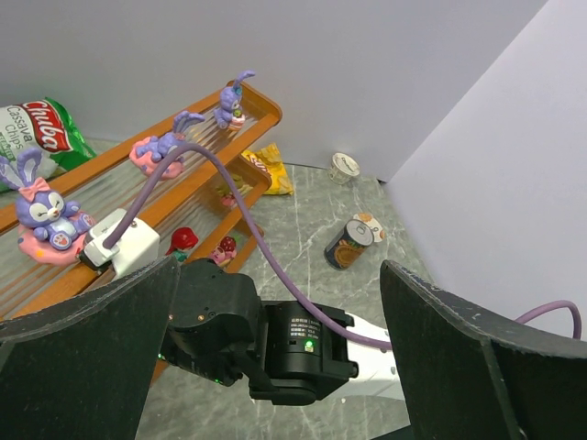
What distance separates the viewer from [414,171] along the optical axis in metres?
1.14

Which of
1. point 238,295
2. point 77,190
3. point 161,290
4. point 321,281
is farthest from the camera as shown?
point 321,281

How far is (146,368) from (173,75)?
28.96 inches

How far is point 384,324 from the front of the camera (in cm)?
82.3

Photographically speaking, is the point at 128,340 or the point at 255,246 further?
the point at 255,246

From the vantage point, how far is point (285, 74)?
808mm

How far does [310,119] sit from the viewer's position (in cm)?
93.9

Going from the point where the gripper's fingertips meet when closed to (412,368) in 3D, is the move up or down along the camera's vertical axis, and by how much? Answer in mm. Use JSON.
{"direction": "down", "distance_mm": 26}

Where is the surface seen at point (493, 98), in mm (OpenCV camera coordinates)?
(521, -321, 919)

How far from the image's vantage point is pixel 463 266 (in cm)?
98.2

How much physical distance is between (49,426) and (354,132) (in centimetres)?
101.6

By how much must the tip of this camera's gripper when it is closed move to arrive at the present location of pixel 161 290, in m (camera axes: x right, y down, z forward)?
(-0.042, 0.007, -0.017)

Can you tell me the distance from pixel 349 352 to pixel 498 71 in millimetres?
919

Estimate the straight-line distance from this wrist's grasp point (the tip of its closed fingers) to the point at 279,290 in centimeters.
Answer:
61.9

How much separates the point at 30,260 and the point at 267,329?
0.689 ft

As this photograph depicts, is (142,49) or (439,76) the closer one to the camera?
(142,49)

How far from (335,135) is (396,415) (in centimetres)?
70.4

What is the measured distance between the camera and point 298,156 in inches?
41.01

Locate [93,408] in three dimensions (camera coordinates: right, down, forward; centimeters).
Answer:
(-4.9, 4.6, 8.8)

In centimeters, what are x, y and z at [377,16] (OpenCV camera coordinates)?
(17.9, -43.6, 75.1)

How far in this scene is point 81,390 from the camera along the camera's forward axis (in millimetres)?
83

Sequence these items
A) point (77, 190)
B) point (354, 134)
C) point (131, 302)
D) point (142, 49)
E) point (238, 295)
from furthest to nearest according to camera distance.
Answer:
point (354, 134) > point (142, 49) > point (77, 190) > point (238, 295) > point (131, 302)

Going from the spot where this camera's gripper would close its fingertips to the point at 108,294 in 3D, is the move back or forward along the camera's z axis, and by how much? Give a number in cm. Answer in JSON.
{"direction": "back", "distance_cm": 5.0}

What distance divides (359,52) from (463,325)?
84.6cm

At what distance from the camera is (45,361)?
2.78 inches

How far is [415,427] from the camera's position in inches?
4.10
